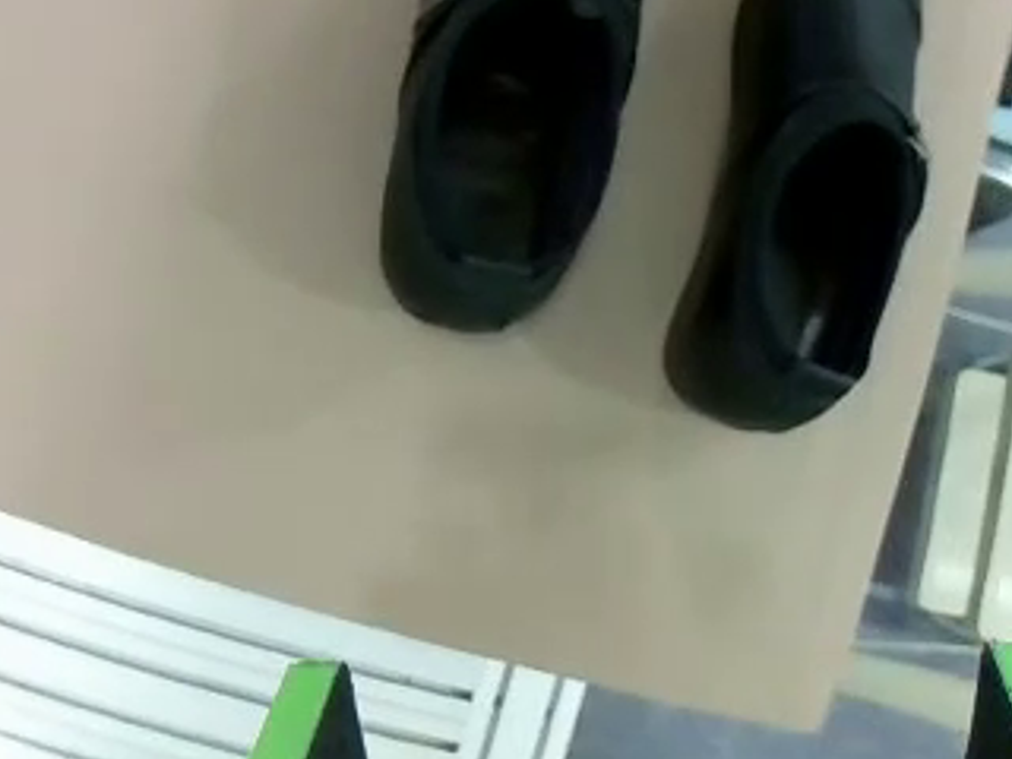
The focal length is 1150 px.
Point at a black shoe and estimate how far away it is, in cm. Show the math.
Position in the image: (520, 61)
Edge pixels: (420, 9), (634, 52)
Size in pixels = sqrt((634 - 420)^2 + (52 - 9)^2) = 218 px
True size ≈ 7.9 cm
Depth = focal length * true size / size in pixels = 1150 * 7.9 / 218 = 41.7 cm
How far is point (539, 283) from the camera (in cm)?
38.9
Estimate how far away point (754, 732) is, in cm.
148.8
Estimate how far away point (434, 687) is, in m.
0.595
